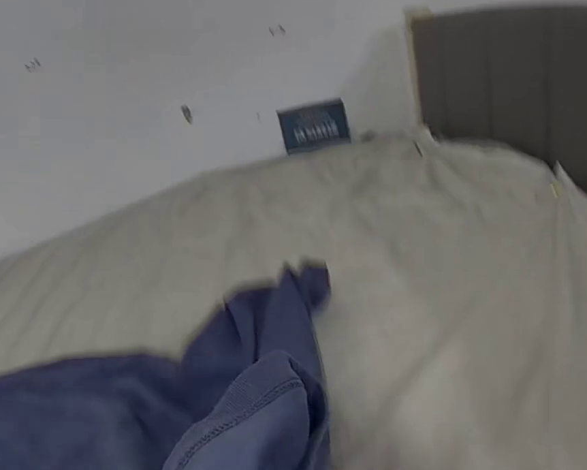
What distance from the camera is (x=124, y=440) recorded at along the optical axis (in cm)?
24.5

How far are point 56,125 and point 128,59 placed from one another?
0.252 m

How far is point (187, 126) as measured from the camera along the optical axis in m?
0.967

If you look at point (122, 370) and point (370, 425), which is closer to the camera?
point (370, 425)

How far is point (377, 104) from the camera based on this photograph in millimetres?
1037

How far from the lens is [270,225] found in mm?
574

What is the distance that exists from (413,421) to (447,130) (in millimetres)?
742

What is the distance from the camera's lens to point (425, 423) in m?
0.235

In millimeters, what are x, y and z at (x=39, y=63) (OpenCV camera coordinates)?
(-620, -488, 813)

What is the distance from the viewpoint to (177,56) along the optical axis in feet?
2.939

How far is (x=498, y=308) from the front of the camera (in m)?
0.317

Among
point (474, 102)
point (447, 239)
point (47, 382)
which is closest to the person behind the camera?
point (47, 382)

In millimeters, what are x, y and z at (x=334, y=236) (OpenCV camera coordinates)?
(52, 1, 499)

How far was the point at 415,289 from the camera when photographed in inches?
14.43

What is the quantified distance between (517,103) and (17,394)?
81.0 cm

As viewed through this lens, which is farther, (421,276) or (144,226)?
(144,226)

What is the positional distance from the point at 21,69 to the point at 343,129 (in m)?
0.868

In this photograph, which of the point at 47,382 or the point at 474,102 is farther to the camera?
the point at 474,102

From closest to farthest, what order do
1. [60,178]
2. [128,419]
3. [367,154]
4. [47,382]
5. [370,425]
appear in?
1. [370,425]
2. [128,419]
3. [47,382]
4. [367,154]
5. [60,178]

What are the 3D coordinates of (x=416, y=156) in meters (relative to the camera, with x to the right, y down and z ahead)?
(0.231, -0.156, 0.716)

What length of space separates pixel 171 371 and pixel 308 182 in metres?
0.468

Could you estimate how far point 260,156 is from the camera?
1.034 m

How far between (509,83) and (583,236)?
0.324 m
